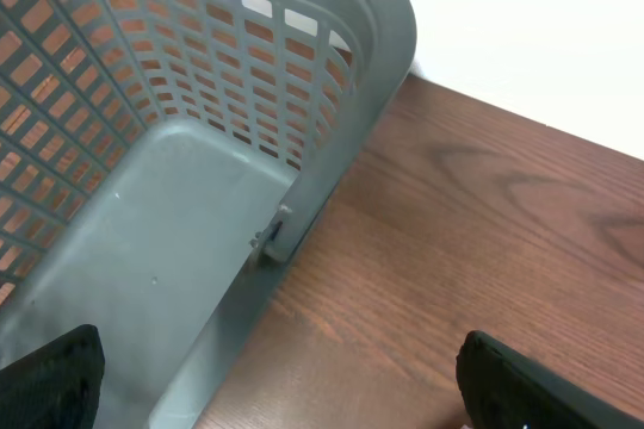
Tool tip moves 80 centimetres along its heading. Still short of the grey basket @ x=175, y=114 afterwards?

no

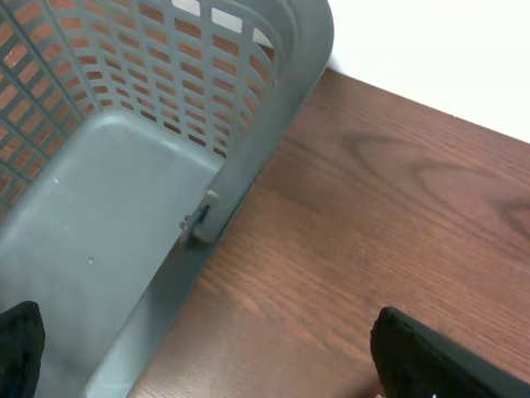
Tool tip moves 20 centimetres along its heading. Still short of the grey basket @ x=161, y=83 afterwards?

yes

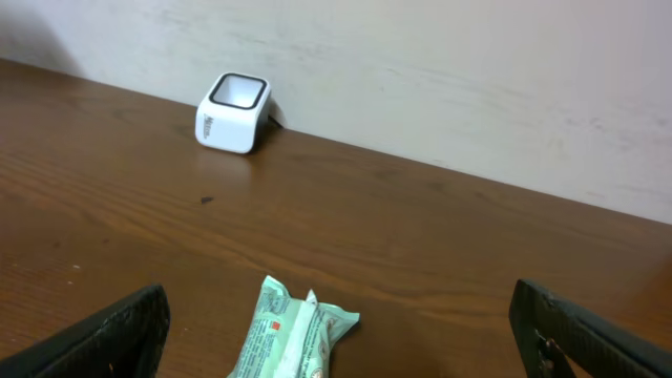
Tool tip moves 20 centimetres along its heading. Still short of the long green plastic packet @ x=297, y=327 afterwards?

no

